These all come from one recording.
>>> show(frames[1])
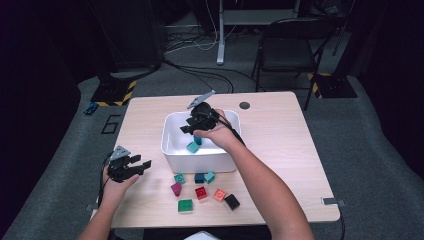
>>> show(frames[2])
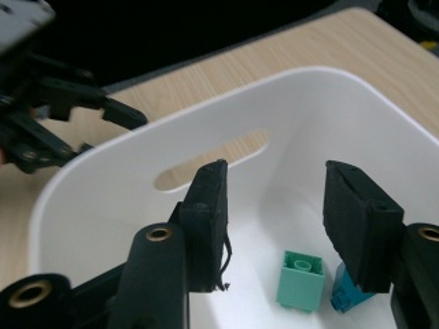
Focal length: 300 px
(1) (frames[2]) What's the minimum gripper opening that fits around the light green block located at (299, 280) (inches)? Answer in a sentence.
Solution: Side to side, the width of the light green block located at (299, 280) is about 1.2 inches.
